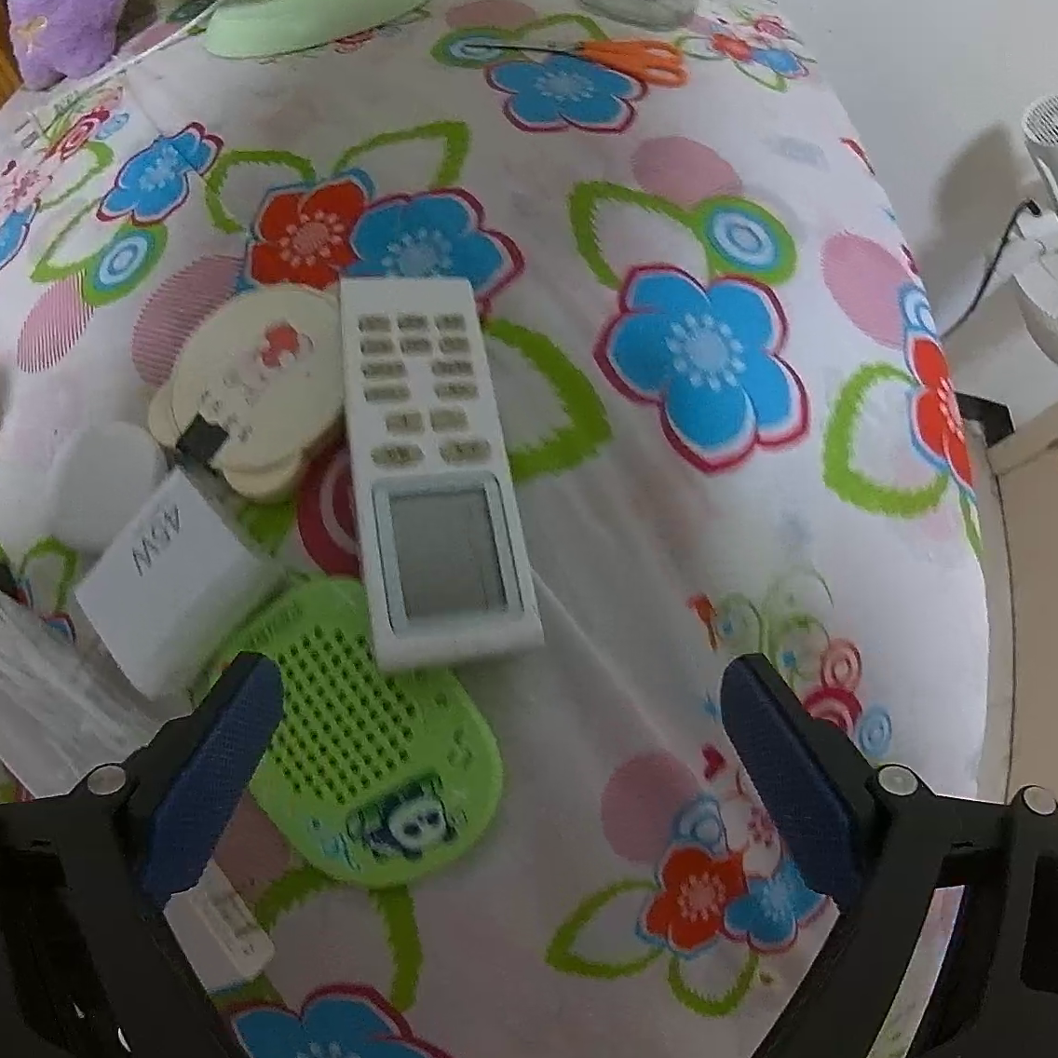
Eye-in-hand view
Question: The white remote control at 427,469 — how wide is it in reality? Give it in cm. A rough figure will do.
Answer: 4 centimeters.

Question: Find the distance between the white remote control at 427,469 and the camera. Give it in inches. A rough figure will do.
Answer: 6 inches.

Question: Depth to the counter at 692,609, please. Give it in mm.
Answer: 167 millimeters.

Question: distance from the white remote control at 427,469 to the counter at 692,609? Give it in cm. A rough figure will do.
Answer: 9 centimeters.

